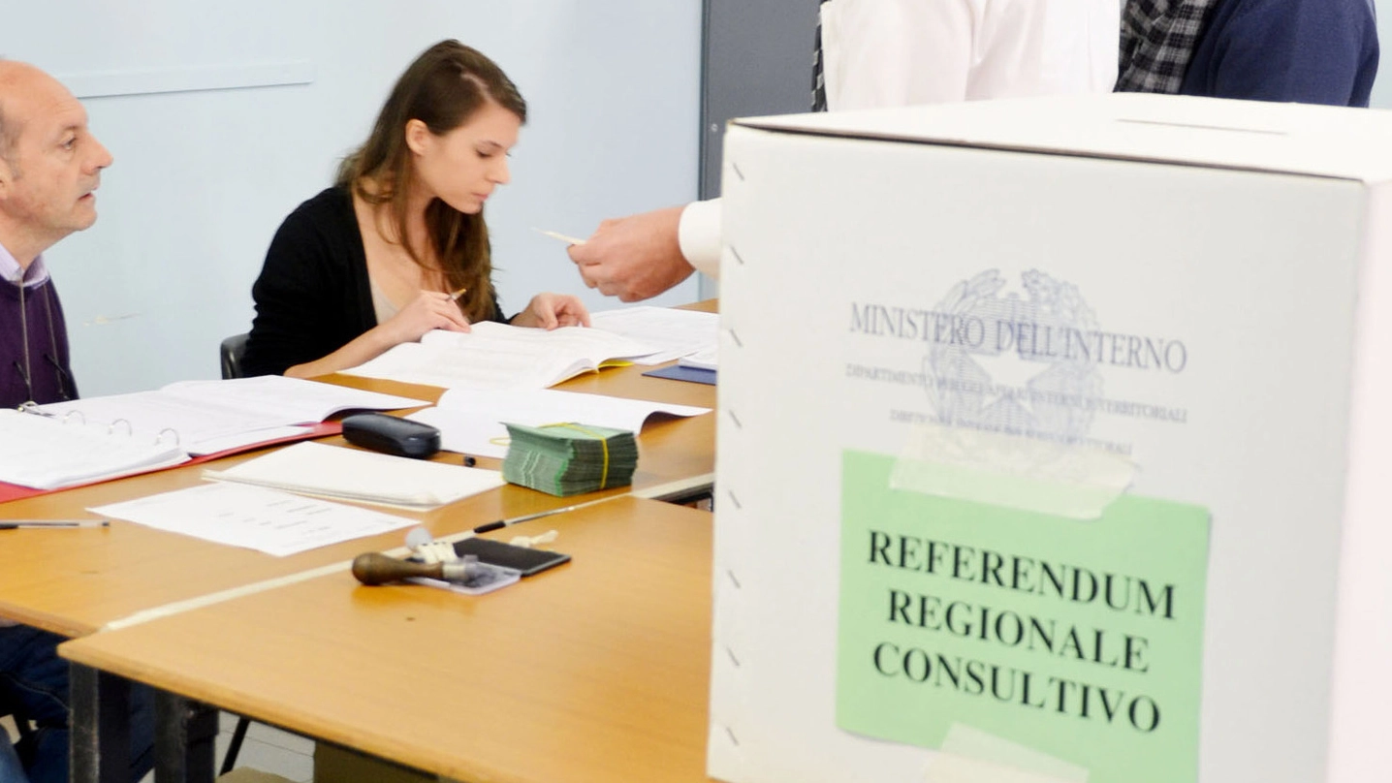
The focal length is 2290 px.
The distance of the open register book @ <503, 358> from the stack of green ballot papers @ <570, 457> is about 2 feet.
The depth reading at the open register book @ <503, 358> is 9 feet.
